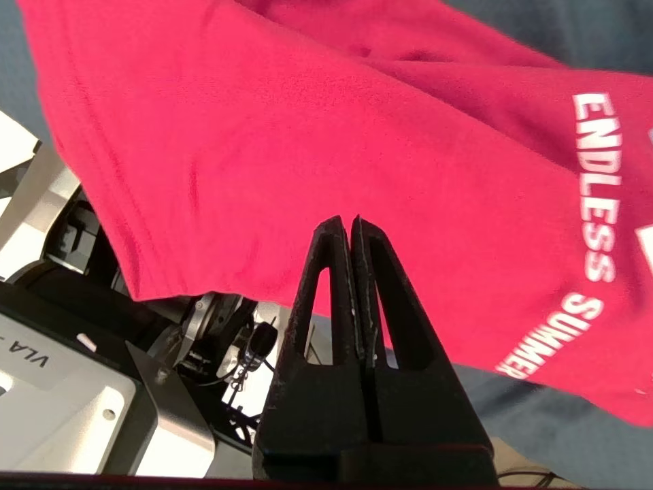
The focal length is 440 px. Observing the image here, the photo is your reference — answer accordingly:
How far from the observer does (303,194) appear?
6.51 inches

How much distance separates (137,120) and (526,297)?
0.16 m

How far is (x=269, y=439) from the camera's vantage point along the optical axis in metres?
0.07

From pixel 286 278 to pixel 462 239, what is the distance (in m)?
0.07

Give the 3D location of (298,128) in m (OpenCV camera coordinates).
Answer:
(-0.010, -0.041, 0.154)

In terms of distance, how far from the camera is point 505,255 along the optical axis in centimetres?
15.7

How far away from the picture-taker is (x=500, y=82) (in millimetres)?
152

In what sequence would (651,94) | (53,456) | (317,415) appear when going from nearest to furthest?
1. (317,415)
2. (651,94)
3. (53,456)

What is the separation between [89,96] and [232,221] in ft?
0.24

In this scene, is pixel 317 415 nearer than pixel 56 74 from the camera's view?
Yes

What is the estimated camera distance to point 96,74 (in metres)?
0.16

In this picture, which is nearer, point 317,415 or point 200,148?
point 317,415

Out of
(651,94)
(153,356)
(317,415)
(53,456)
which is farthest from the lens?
(153,356)

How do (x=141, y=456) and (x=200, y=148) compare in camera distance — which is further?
(x=141, y=456)

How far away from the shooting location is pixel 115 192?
0.630 feet

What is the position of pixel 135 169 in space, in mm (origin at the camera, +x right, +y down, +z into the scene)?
(-83, -33, 184)

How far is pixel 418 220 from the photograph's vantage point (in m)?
0.15

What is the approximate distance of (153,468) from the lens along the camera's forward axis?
35.1cm

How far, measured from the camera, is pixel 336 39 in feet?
0.56

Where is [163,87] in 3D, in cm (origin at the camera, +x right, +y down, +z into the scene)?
(-6.1, -5.9, 16.0)

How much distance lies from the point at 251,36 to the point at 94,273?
2.240 ft

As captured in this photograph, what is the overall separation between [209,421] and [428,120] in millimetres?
324
